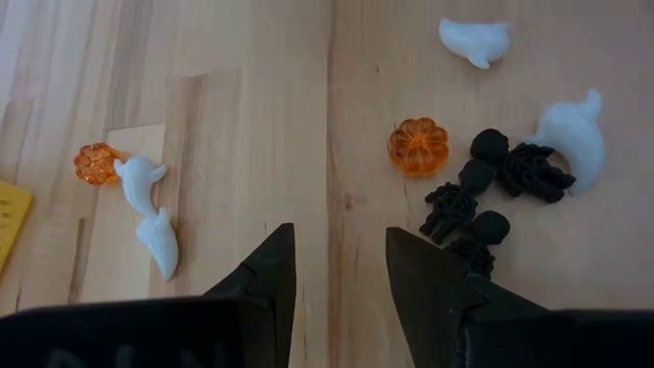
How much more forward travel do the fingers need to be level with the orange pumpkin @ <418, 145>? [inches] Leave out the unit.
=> 1.2
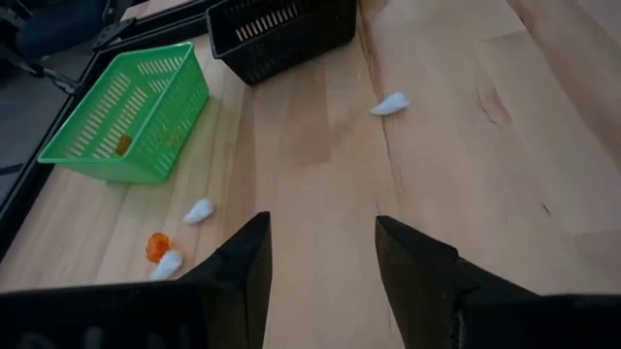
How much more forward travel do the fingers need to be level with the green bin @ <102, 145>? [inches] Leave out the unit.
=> 9.0
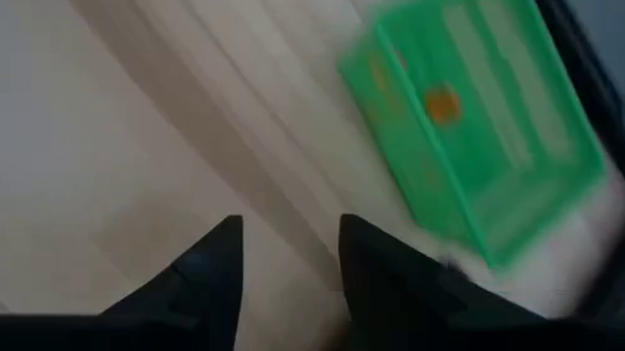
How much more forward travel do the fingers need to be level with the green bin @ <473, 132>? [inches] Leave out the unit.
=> 6.6
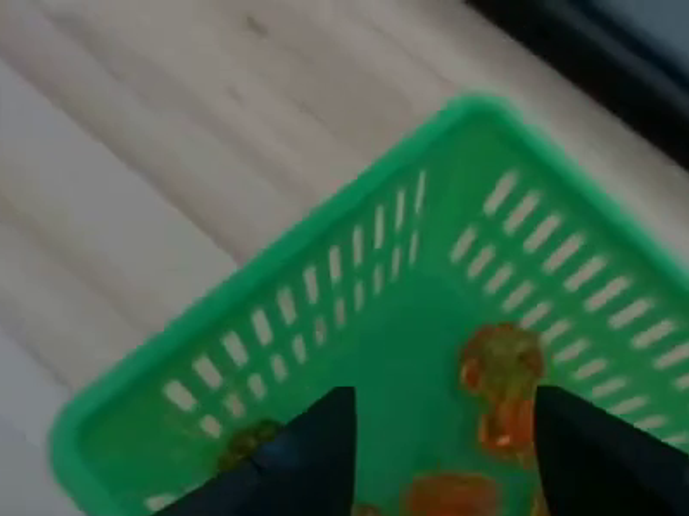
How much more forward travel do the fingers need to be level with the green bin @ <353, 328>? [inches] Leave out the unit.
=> 2.1
